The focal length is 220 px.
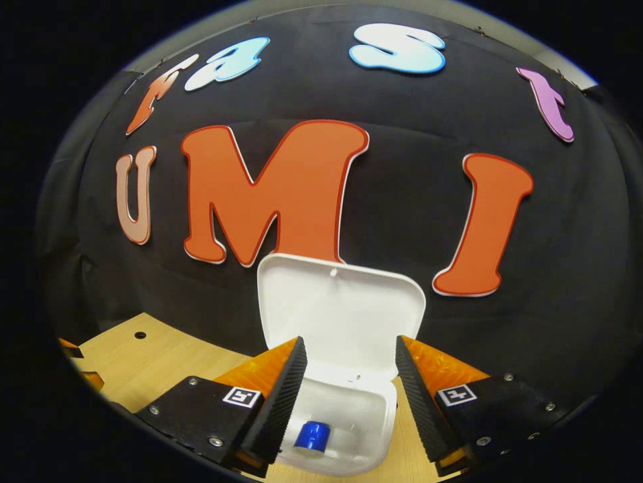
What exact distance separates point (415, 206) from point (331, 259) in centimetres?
16.2

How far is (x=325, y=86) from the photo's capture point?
25.4 centimetres

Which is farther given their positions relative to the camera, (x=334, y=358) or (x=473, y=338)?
(x=473, y=338)

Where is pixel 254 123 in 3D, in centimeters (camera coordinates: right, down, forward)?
(-11.6, -21.6, 28.5)

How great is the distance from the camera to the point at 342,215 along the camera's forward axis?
0.317 metres

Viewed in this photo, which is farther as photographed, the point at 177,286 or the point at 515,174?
the point at 177,286

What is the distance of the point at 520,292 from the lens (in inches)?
11.92

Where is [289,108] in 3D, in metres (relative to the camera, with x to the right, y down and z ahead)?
(-0.059, -0.236, 0.273)

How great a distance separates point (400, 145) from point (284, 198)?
0.636ft

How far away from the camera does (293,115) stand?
10.85 inches

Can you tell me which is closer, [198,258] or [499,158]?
[499,158]

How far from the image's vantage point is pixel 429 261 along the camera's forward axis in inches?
12.66

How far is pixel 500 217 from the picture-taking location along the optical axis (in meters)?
0.266

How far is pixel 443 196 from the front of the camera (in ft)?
0.920

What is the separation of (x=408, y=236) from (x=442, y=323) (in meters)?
0.239

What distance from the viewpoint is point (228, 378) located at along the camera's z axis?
8.3 cm

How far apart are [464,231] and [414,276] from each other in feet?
0.403
